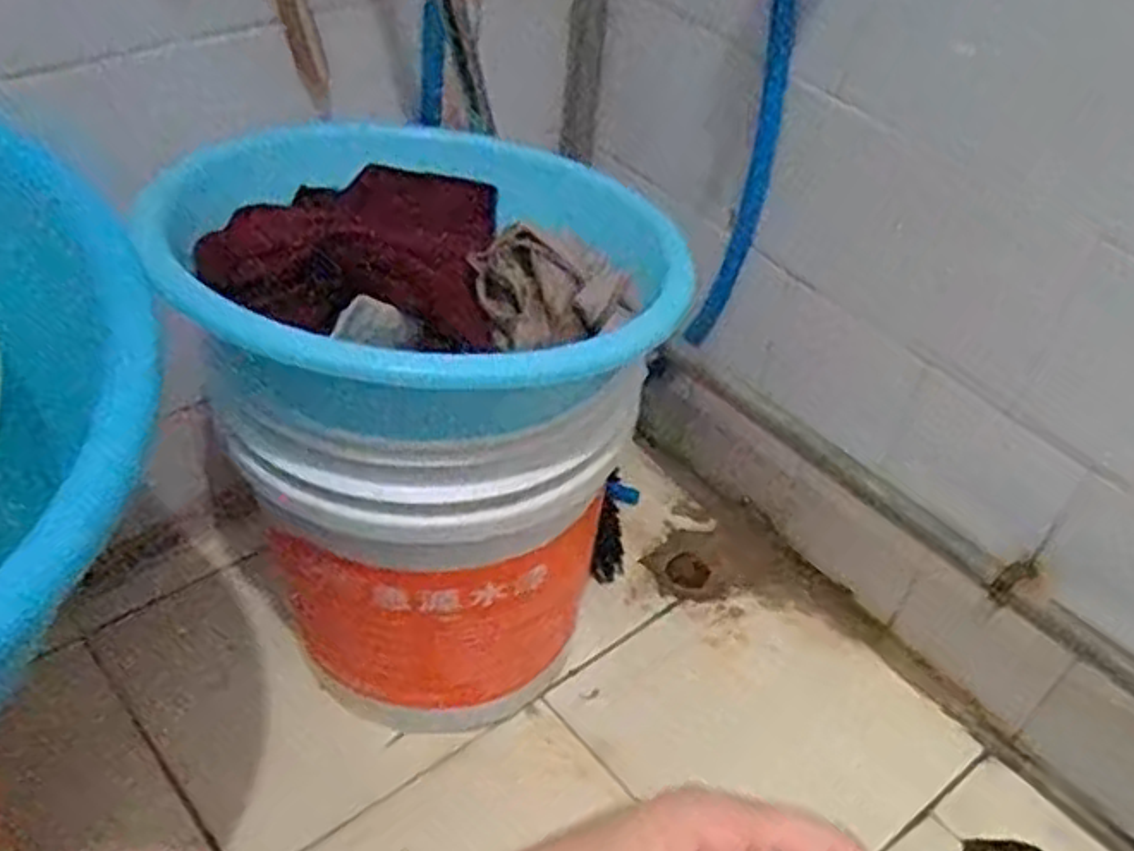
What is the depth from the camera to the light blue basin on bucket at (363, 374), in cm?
64.8
